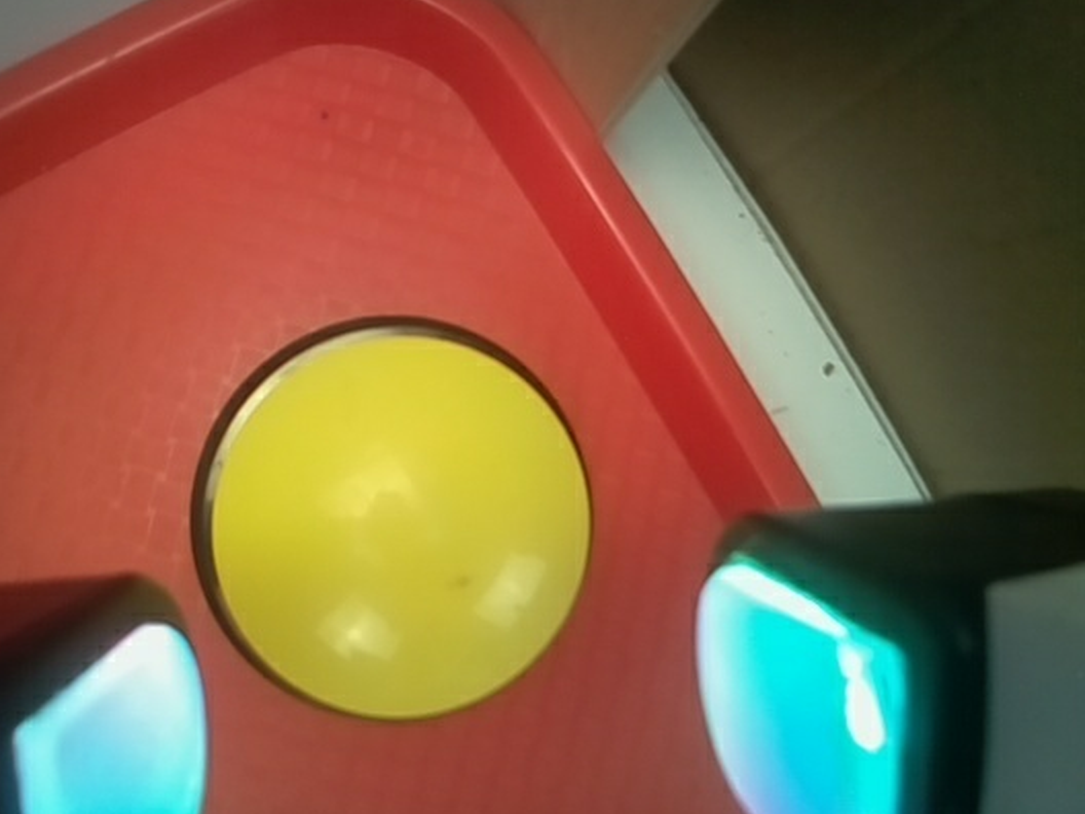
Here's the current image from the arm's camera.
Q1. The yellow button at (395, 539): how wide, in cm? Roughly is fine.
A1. roughly 7 centimetres

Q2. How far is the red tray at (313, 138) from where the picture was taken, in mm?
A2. roughly 166 millimetres

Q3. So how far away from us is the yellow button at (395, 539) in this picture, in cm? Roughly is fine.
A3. roughly 12 centimetres

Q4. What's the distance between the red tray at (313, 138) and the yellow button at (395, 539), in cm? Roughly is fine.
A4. roughly 10 centimetres

